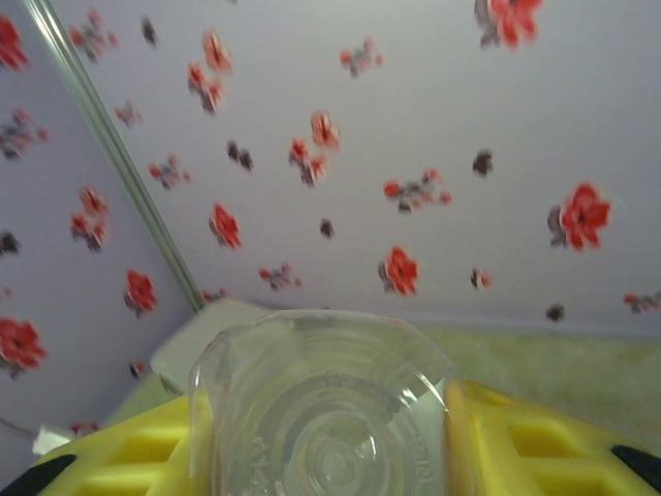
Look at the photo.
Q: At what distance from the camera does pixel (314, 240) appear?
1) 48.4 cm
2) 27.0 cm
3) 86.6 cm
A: 3) 86.6 cm
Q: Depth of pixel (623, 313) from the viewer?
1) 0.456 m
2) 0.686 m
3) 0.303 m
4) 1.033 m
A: 2) 0.686 m
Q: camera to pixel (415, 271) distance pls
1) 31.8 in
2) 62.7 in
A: 1) 31.8 in
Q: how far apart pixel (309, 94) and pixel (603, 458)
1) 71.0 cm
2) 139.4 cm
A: 1) 71.0 cm
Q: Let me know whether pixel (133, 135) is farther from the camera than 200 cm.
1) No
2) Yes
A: 1) No
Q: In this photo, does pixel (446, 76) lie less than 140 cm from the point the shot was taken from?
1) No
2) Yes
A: 2) Yes
